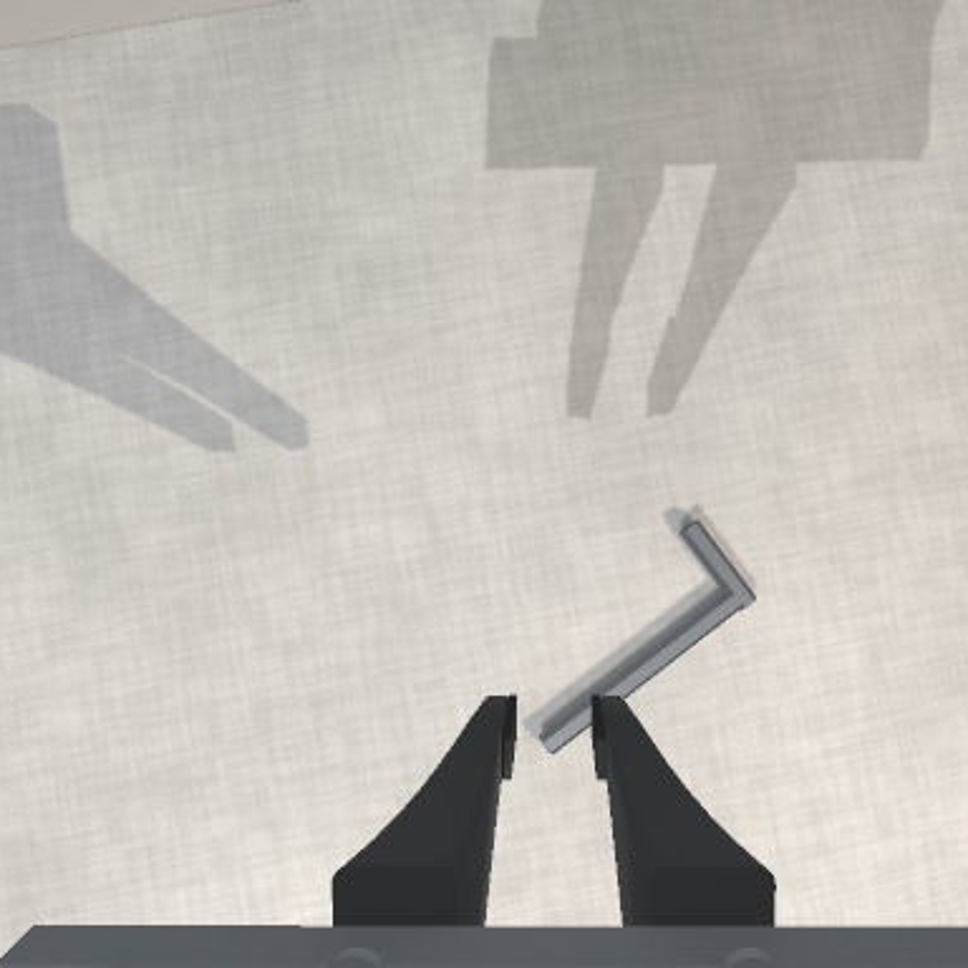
What is the current distance between the fingertips and the spot at <560, 107>, in cm?
Answer: 17.7 centimeters
How long is a straight line from the fingertips to the hex key, in cm?
Answer: 7.5 centimeters
Compute the lateral displacement of the spot at <190, 412> from the center of the fingertips. In cm, please.
Answer: left 10.4 centimeters
Homework: given the wrist camera view, must the robot's hand move up or down to point directly at the spot at <46, 273>?
Answer: up
distance left right from fingers to the spot at <46, 273>, in cm?
Answer: left 14.6 centimeters
